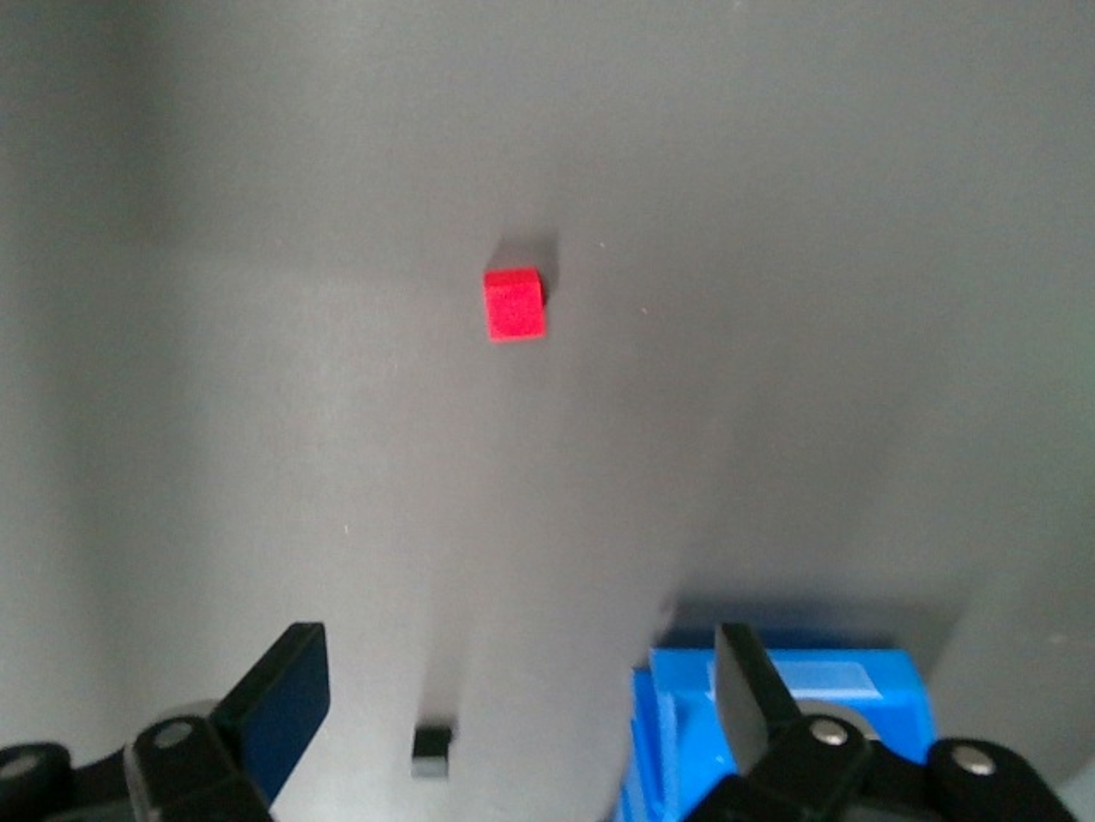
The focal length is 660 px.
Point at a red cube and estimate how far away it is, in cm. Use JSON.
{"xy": [510, 291], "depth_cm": 41.1}
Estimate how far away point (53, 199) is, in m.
0.388
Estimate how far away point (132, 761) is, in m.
0.100
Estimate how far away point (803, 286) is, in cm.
45.4
